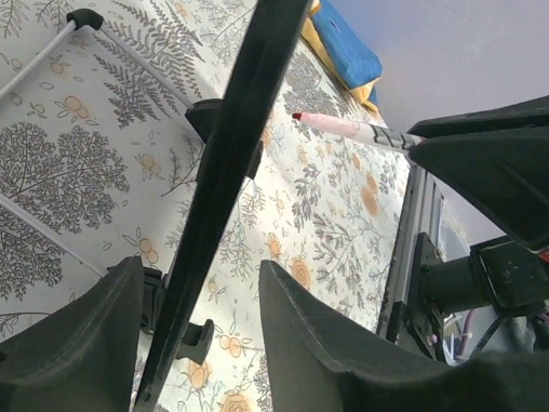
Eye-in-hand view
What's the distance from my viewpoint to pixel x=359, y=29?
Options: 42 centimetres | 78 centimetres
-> 78 centimetres
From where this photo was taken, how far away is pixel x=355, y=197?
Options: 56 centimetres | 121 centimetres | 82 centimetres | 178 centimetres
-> 56 centimetres
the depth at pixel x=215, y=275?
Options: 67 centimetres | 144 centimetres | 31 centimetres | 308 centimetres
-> 31 centimetres
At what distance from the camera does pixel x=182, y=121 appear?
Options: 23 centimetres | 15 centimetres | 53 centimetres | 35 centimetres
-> 35 centimetres
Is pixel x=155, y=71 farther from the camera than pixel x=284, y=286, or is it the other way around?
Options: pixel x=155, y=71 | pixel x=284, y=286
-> pixel x=155, y=71
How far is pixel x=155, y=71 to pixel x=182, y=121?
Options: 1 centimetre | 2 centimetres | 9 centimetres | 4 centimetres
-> 4 centimetres
